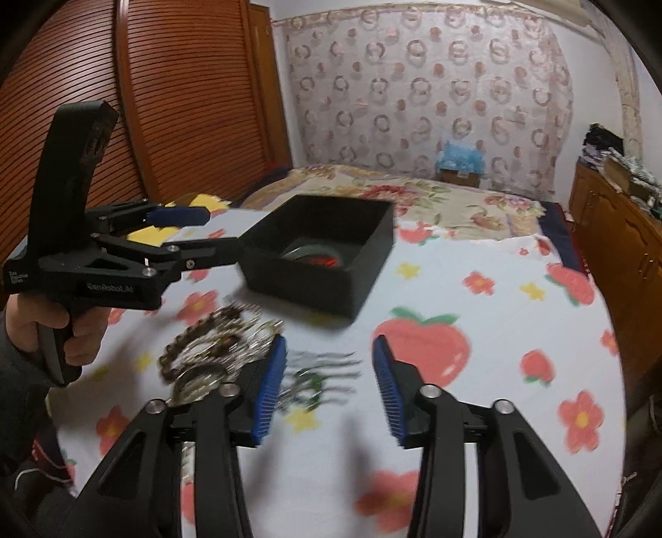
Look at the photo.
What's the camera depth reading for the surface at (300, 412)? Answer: 15.9 cm
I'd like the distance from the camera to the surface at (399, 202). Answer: 106.4 cm
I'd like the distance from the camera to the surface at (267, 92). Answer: 110.7 cm
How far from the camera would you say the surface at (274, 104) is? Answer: 176.8 cm
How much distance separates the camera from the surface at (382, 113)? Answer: 167.6 cm
